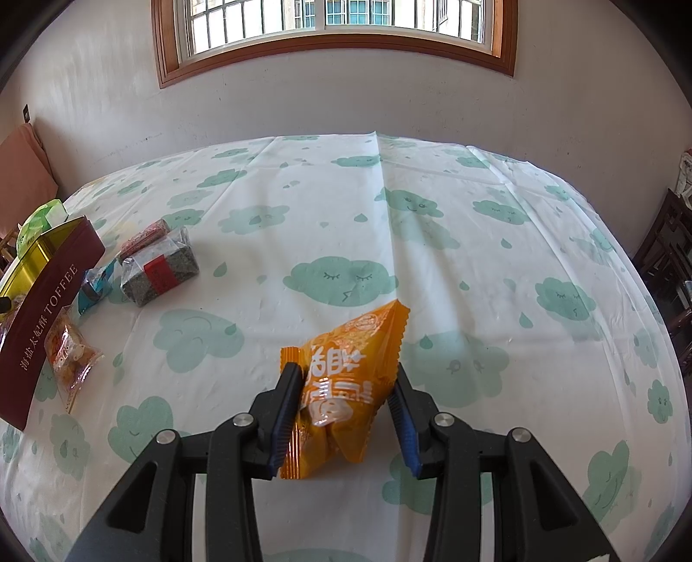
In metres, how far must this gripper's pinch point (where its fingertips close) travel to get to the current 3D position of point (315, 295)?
0.054

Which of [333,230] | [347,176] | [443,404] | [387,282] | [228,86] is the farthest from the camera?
[228,86]

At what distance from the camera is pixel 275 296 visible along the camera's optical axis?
0.537ft

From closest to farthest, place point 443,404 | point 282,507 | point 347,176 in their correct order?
point 282,507 → point 443,404 → point 347,176

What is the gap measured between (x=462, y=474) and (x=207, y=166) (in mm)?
445

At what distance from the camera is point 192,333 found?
0.146m

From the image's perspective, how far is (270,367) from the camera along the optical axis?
132 millimetres

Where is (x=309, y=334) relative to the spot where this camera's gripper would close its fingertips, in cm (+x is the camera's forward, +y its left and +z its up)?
(1.6, 1.8, 1.7)

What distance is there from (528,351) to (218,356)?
0.184 meters

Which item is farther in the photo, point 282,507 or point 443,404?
point 443,404

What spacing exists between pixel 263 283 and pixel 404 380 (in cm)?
11.4

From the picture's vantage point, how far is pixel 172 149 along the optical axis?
0.992 metres

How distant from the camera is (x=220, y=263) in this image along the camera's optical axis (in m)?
0.185

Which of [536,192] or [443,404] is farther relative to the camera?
[536,192]

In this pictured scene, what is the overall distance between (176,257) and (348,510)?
0.597ft

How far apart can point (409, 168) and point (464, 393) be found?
272 millimetres

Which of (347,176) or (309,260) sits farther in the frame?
(347,176)

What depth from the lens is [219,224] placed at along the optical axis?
8.72 inches

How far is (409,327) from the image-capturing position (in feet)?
0.482

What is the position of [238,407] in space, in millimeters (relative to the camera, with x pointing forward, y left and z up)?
(118, 51, -54)

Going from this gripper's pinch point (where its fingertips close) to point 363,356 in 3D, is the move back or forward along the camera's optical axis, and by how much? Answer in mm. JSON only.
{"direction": "back", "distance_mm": 39}

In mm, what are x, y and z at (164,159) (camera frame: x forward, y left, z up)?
(417, 373, 296)

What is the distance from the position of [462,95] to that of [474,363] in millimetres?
1095

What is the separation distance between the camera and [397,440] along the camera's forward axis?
0.106 m

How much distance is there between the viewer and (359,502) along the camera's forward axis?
3.48 inches

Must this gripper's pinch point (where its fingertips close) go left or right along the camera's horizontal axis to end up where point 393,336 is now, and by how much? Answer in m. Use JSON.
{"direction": "right", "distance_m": 0.019}

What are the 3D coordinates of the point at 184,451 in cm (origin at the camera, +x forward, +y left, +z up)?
(6.0, 4.7, -4.6)
